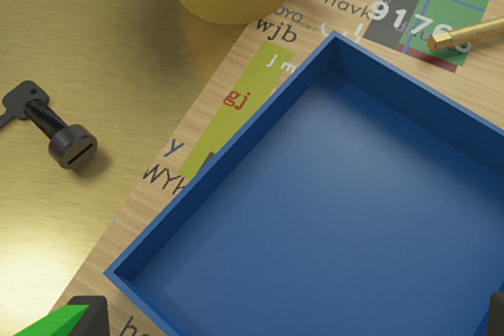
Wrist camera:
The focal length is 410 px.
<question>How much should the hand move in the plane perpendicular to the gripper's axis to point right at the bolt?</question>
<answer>Left: 10.2 centimetres and up: 2.7 centimetres</answer>
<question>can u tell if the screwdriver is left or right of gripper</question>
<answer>Right</answer>
